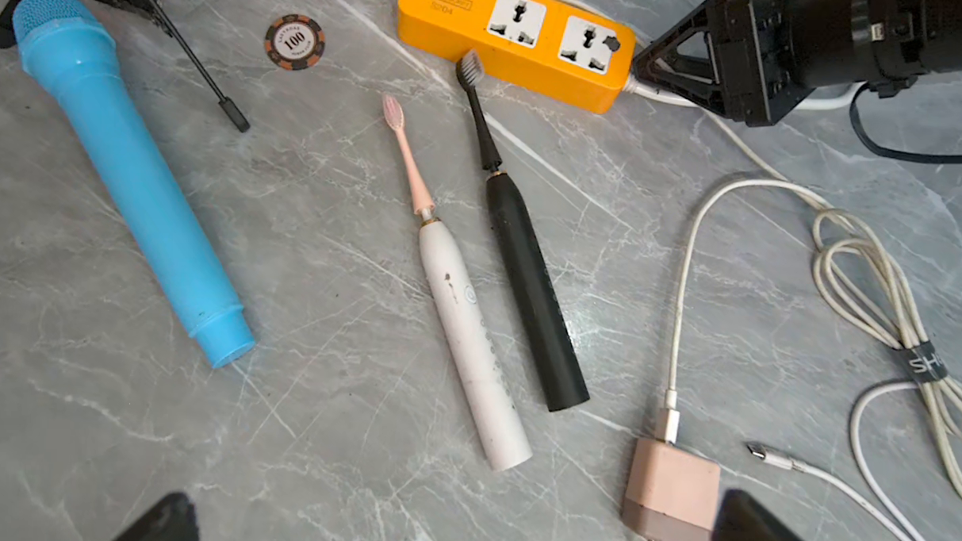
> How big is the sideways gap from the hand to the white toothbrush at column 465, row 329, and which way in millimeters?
right 3
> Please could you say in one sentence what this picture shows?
It shows electric toothbrushes, a blue microphone-shaped object, a power strip, a charger and cables laid out on a grey marbled surface.
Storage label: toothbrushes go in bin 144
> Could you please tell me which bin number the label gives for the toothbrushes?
Bin 144
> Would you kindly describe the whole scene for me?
Two electric toothbrushes, one white with a pink head and one black, lie side by side on a grey marble-patterned surface. To the left are a blue microphone-shaped object and a small round chip, while an orange power strip and a black device are at the top. On the right are pale cables and a pink power adapter.
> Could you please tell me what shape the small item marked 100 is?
It is round and flat, like a disc.
